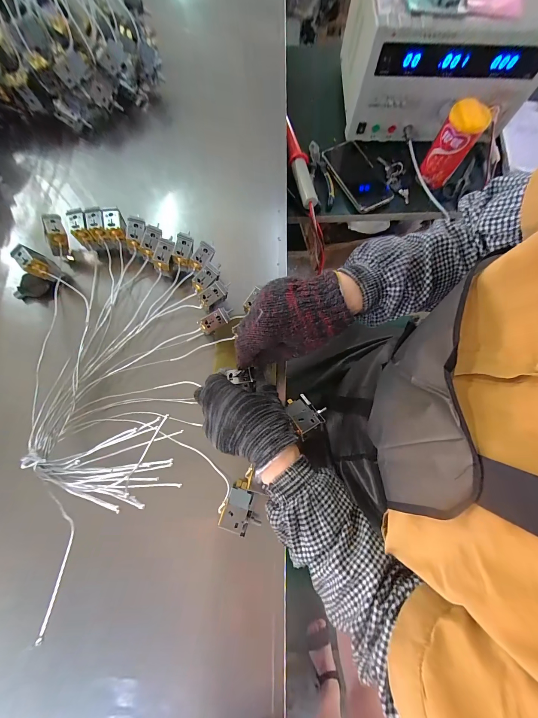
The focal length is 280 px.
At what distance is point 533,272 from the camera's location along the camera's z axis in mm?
186

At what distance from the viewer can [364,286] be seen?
0.919 ft

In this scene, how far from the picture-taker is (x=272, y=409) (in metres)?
0.32

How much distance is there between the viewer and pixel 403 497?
22.3 centimetres

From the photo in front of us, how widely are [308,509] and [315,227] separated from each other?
1.696 ft

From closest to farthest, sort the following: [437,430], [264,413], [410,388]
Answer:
1. [437,430]
2. [410,388]
3. [264,413]

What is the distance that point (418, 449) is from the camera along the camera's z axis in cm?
20.8

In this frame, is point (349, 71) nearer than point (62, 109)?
No

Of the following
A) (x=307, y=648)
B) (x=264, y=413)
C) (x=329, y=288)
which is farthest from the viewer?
(x=307, y=648)

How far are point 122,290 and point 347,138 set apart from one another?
1.794ft

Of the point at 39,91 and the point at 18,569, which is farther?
the point at 39,91

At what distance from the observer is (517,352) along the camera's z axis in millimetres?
187

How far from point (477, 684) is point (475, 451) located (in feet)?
0.41

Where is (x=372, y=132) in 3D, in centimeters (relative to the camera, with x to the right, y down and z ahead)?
(21.3, -46.7, 56.7)

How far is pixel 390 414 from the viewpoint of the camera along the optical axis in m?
0.25

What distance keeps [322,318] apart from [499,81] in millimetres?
601

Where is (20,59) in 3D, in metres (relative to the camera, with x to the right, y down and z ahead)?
(-0.430, -0.519, 0.476)

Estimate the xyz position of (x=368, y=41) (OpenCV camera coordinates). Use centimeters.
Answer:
(20.2, -64.6, 56.1)

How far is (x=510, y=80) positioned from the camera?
0.48 m

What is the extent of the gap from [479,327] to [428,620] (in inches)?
8.60

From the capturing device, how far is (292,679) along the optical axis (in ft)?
3.40

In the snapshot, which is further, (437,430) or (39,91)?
(39,91)

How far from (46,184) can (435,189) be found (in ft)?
2.48
